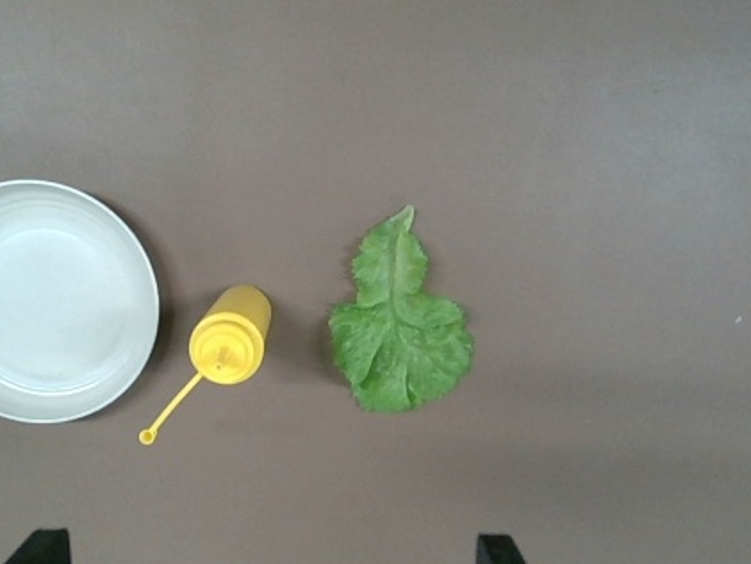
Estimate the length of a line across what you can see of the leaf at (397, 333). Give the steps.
True span ≈ 13.8 cm
Endpoints: (358, 252), (429, 398)
Span in pixels = √((429 − 358)² + (398 − 252)²) = 162 px
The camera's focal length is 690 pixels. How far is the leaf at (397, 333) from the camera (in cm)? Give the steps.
Distance = focal length × true span ÷ span in pixels = 690 × 13.8 ÷ 162 = 58.8 cm
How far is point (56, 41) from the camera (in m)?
0.545
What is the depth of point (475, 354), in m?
0.592
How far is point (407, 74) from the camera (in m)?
0.554
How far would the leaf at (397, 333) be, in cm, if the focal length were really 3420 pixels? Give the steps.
Distance = focal length × true span ÷ span in pixels = 3420 × 13.8 ÷ 162 = 291.3 cm
